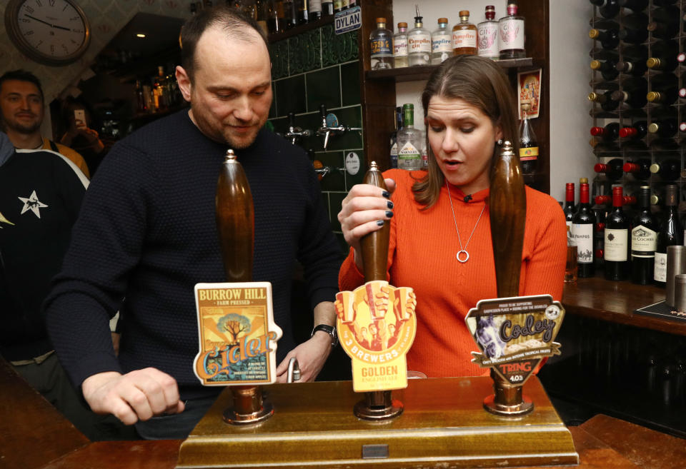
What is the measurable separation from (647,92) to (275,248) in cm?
196

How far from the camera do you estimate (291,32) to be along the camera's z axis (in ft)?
9.90

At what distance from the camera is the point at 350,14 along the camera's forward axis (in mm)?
2586

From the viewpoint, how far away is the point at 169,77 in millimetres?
4531

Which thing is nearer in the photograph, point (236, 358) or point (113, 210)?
point (236, 358)

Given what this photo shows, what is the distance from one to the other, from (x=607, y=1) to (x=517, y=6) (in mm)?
431

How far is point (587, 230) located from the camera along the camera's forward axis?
2336 millimetres

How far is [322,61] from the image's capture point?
2865mm

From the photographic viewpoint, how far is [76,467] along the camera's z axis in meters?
0.80

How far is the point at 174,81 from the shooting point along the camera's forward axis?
4461mm

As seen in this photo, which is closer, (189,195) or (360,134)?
(189,195)

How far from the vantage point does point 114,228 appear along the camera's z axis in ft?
3.60

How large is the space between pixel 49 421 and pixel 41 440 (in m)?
0.10

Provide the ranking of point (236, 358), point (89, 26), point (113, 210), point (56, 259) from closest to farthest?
point (236, 358), point (113, 210), point (56, 259), point (89, 26)

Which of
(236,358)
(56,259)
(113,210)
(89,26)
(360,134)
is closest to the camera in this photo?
(236,358)

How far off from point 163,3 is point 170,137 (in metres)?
3.48

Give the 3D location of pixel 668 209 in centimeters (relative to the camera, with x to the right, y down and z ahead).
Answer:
(132, -10, 216)

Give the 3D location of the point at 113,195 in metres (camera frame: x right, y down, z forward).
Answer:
(-0.48, -0.08, 1.12)

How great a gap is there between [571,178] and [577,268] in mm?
486

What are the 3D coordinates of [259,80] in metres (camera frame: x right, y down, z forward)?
(-0.17, -0.31, 1.08)

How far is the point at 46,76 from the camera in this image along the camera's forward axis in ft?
12.9

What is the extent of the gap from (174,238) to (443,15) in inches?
72.5

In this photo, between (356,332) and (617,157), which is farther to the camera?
(617,157)
